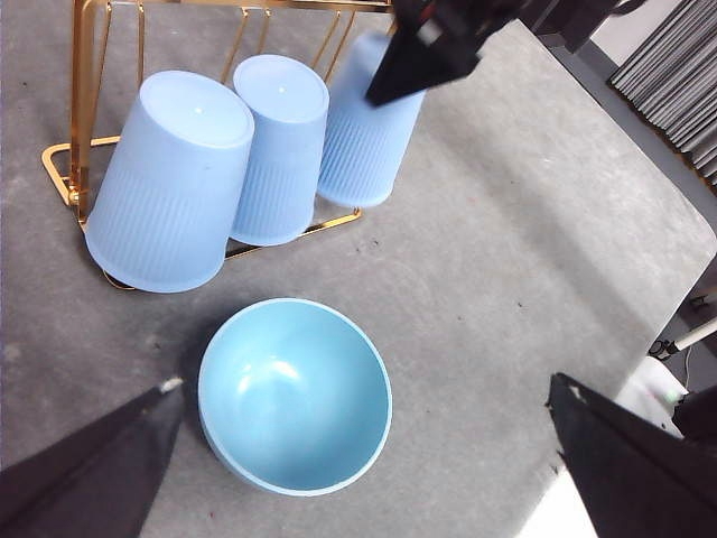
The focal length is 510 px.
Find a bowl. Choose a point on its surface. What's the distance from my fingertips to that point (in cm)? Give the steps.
Where the fingertips would meet: at (370, 391), depth ≈ 12.3 cm
Bowl: at (294, 395), depth ≈ 35.0 cm
Forward = object depth - fingertip depth = 35.0 - 12.3 = 22.7 cm
Right of the fingertips ≈ -5.1 cm
Down from the fingertips ≈ 5.7 cm
Distance = √(forward² + right² + down²) = √(22.7² + (-5.1)² + 5.7²) = 24.0 cm
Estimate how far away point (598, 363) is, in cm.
52.4
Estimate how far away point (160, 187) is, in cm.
26.0
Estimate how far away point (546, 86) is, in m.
0.839
